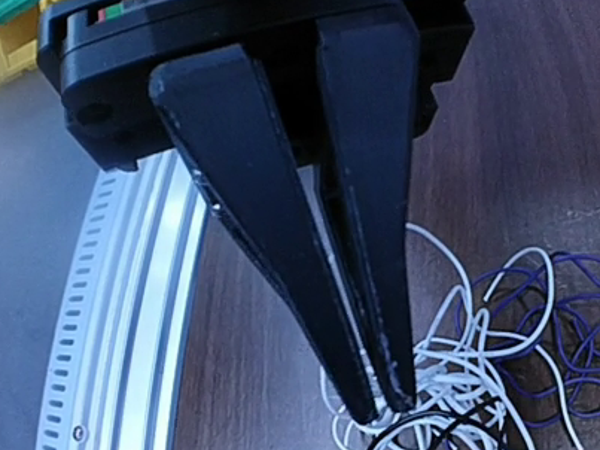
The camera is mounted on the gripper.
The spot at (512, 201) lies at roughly 24.2 centimetres from the camera.
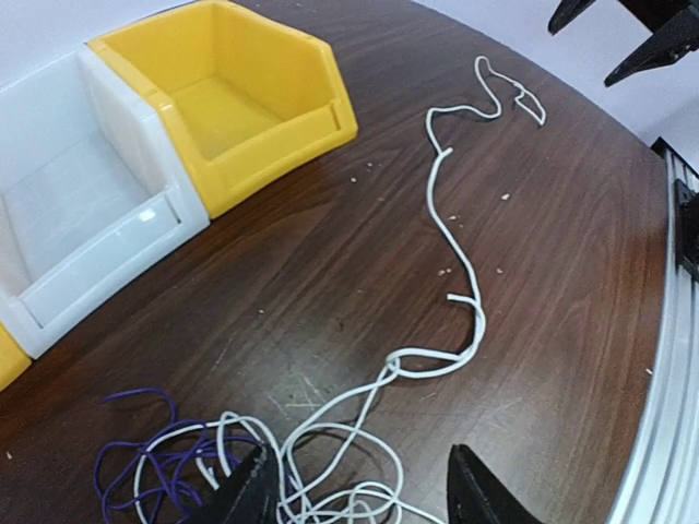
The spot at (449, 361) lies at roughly 19.7 centimetres from the camera.
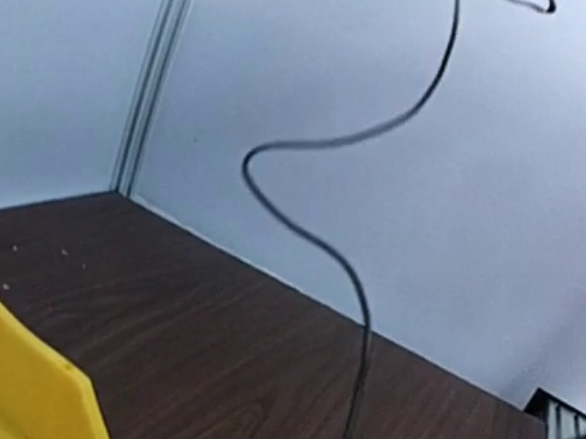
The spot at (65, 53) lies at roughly 67.3 centimetres from the camera.
